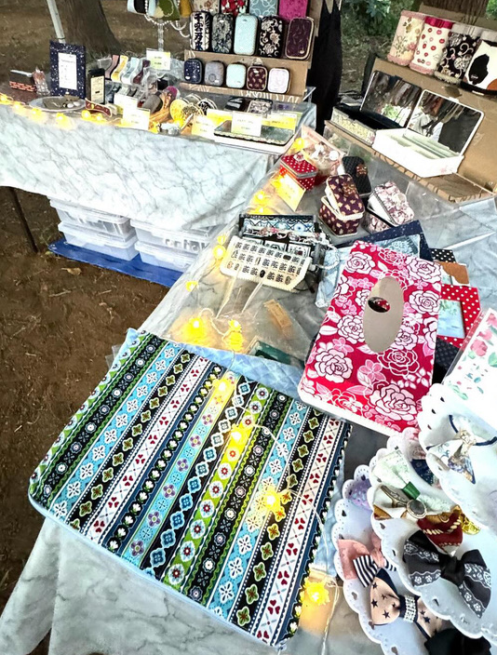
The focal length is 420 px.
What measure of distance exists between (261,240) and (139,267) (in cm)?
163

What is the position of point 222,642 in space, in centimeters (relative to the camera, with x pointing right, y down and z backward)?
(-5, 60, -88)

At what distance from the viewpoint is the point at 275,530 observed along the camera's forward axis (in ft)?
2.87

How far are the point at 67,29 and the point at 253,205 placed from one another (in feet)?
16.3

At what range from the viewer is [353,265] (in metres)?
1.12

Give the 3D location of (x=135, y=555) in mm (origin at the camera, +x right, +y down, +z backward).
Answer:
(-211, 423, -847)

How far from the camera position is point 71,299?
2749mm

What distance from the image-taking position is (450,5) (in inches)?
121

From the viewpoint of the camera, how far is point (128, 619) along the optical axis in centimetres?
94

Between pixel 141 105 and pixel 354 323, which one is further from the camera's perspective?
pixel 141 105

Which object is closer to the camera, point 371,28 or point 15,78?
point 15,78

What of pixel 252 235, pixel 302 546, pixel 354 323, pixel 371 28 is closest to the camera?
pixel 302 546

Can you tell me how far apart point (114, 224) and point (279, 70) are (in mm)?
1378

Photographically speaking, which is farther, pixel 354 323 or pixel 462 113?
pixel 462 113

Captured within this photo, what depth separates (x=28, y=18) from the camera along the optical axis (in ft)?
26.6

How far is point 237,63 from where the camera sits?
7.24ft

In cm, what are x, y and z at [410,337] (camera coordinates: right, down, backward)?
(39, 2, -103)

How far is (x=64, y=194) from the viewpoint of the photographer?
8.34ft

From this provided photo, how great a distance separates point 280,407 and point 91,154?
1938 mm

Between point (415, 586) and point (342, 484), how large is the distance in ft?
0.87

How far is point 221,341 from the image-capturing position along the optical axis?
1269 millimetres

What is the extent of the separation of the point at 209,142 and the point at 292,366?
141 centimetres

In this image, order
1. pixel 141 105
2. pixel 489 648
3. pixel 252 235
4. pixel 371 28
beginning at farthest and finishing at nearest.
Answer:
pixel 371 28 > pixel 141 105 > pixel 252 235 > pixel 489 648
